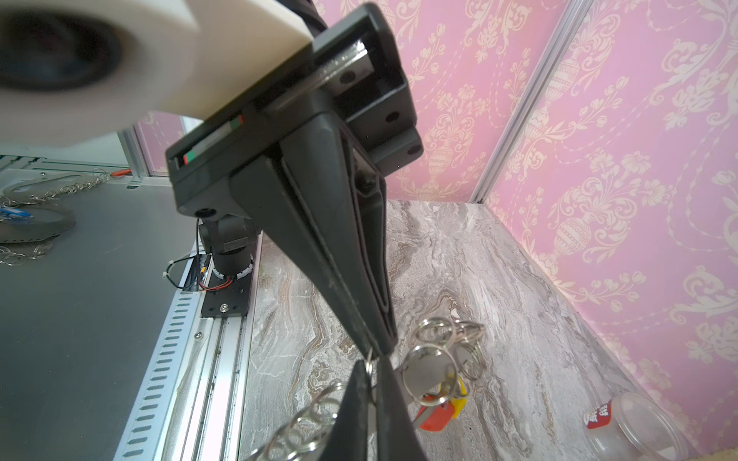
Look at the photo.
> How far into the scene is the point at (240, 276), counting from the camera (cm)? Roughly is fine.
Roughly 48 cm.
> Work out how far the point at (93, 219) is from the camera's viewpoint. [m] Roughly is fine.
Roughly 0.52 m.
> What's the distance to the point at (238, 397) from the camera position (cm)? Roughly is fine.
Roughly 36 cm.
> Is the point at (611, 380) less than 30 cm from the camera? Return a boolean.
False
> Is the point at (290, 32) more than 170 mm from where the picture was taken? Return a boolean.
False
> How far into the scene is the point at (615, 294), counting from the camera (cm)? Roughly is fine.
Roughly 57 cm.
